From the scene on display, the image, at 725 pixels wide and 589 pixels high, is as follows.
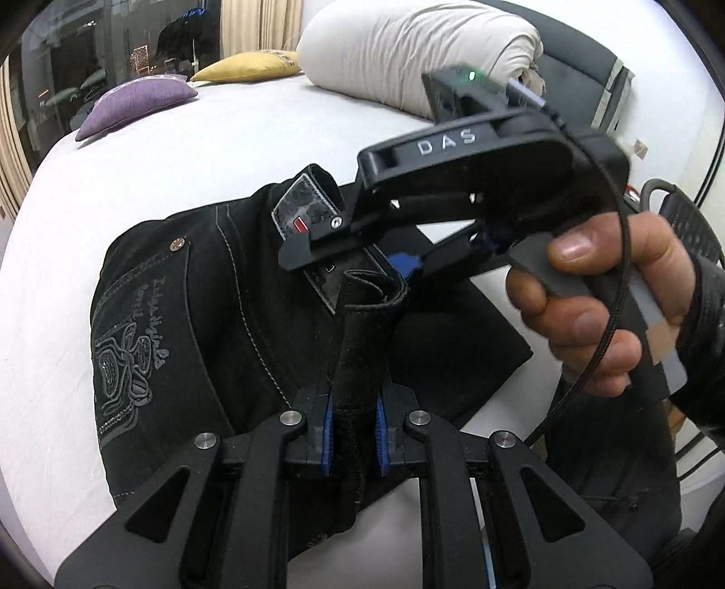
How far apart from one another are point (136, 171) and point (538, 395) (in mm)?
779

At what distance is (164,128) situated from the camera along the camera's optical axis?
0.573 metres

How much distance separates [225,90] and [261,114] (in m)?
0.504

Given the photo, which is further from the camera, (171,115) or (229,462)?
(171,115)

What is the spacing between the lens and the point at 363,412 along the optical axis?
3.31 inches

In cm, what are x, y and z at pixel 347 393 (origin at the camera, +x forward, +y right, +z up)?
(8.3, -0.3, -3.1)

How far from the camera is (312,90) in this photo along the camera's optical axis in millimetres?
816

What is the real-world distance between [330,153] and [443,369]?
1.429 ft

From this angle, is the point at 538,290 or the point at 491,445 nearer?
the point at 491,445

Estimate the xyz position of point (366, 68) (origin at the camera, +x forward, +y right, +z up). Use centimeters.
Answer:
(55.7, 2.7, 60.3)

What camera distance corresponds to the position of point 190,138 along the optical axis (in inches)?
20.24

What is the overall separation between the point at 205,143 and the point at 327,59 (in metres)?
0.445

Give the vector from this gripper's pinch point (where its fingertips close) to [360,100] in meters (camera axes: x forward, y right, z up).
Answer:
(0.624, 0.016, 0.676)

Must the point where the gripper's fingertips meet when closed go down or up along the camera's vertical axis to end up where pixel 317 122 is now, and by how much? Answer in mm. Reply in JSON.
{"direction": "up", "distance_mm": 461}

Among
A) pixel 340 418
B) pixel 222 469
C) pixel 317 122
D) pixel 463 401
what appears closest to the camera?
pixel 222 469

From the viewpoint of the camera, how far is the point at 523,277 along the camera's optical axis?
0.353ft

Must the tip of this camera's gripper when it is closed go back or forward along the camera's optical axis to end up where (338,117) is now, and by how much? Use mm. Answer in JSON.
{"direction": "forward", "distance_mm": 490}

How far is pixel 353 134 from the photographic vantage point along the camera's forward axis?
0.545 metres

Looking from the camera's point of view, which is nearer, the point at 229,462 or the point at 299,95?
the point at 229,462

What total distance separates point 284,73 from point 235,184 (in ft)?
3.284

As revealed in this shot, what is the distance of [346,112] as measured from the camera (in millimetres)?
656

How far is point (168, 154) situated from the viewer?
1.525 ft

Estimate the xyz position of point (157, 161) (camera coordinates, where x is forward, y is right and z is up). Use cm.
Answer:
(44.4, -44.2, 29.5)

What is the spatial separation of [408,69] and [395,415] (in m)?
0.737

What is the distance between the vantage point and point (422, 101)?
56.9 centimetres

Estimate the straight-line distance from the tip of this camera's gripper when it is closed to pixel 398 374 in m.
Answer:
0.078

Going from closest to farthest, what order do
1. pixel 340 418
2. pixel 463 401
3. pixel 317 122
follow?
1. pixel 340 418
2. pixel 463 401
3. pixel 317 122
